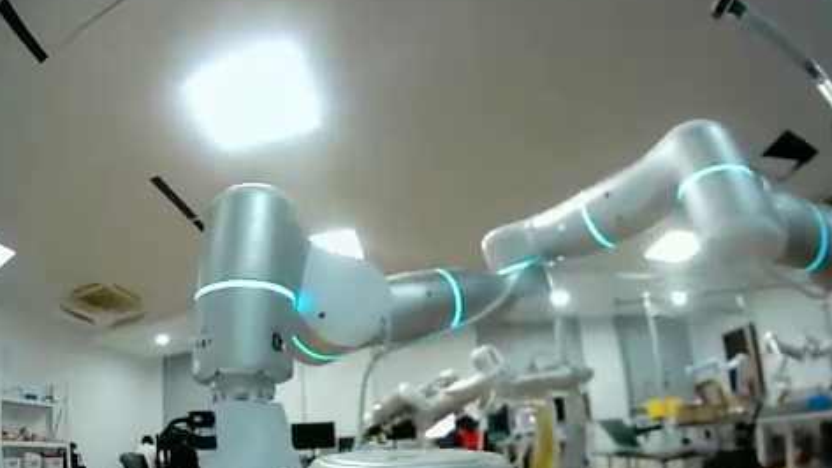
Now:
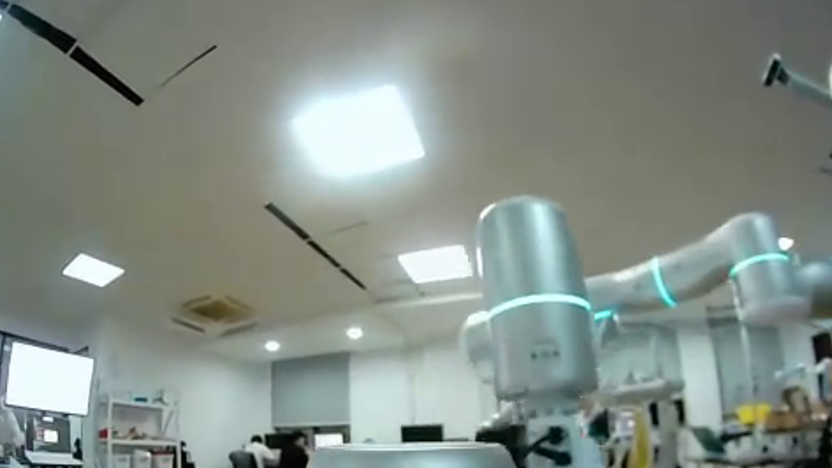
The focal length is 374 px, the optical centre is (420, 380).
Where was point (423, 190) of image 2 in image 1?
[315, 166]
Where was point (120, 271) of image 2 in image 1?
[12, 253]
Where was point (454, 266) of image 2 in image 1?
[344, 252]
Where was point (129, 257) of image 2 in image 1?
[21, 234]
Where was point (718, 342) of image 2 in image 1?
[624, 338]
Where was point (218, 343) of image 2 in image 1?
[108, 336]
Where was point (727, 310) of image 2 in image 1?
[634, 304]
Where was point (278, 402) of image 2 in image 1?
[170, 400]
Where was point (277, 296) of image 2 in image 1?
[163, 283]
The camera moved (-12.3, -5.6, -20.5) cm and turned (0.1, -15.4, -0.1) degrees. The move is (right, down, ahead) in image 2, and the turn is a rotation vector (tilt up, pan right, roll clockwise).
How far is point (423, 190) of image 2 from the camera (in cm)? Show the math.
In image 1: (315, 166)
Lens distortion: too large to triangulate
Depth by eye ≈ 234.4 cm
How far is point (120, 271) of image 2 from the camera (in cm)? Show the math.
In image 1: (12, 253)
Lens distortion: too large to triangulate
Depth by eye ≈ 266.3 cm
